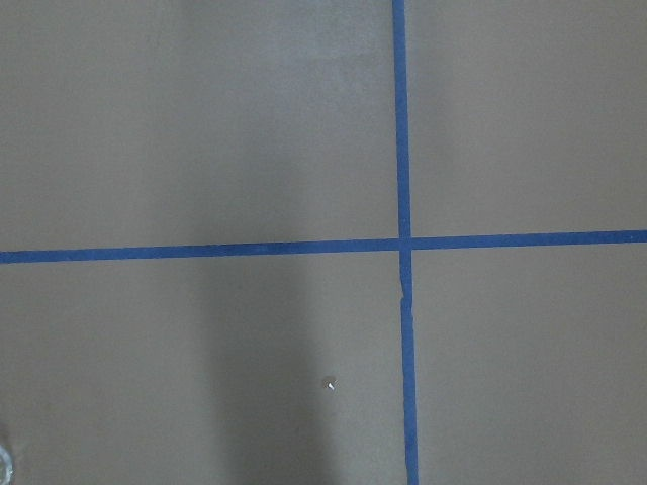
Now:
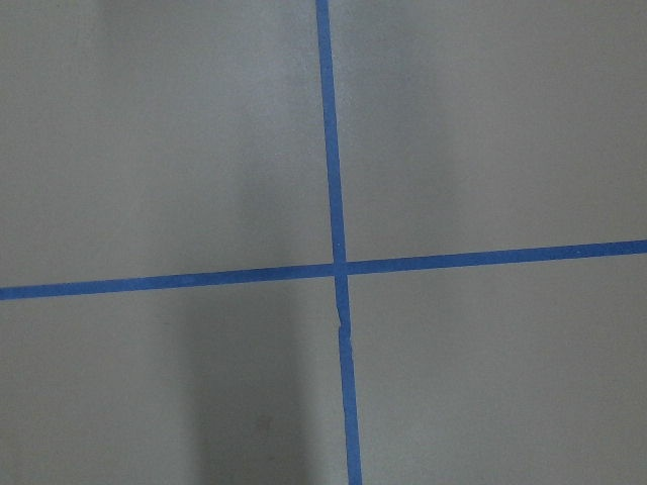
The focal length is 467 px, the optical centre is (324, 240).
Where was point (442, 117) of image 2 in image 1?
[510, 102]
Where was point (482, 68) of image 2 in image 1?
[552, 55]
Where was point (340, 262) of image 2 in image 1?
[405, 237]
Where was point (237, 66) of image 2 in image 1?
[311, 42]
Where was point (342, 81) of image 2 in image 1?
[414, 62]
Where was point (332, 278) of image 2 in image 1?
[396, 252]
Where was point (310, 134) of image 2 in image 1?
[381, 113]
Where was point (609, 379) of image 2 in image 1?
out of view
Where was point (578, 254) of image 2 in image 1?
[632, 239]
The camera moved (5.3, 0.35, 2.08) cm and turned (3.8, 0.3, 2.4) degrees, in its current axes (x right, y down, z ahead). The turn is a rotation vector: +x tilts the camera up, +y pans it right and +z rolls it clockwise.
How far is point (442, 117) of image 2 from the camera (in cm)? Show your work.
In image 1: (510, 102)
Lens distortion: small
Corrected for the turn = (510, 102) rotated by (-3.8, -0.3, -2.4) degrees = (499, 128)
Disparity in x = 499 - 442 = 57 px
Pixels from centre = 499 - 324 = 175 px
Depth = (focal length * move right - pixels from centre * move ahead) / disparity = (467 * 5.3 - 175 * 2.08) / 57 = (2475.1 - 364) / 57 = 2111.1 / 57 = 37.0 cm
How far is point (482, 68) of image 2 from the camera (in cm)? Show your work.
In image 1: (552, 55)
Lens distortion: small
Corrected for the turn = (552, 55) rotated by (-3.8, -0.3, -2.4) degrees = (536, 81)
Disparity in x = 536 - 482 = 54 px
Pixels from centre = 536 - 324 = 212 px
Depth = (focal length * move right - pixels from centre * move ahead) / disparity = (467 * 5.3 - 212 * 2.08) / 54 = (2475.1 - 440.96) / 54 = 2034.14 / 54 = 37.7 cm
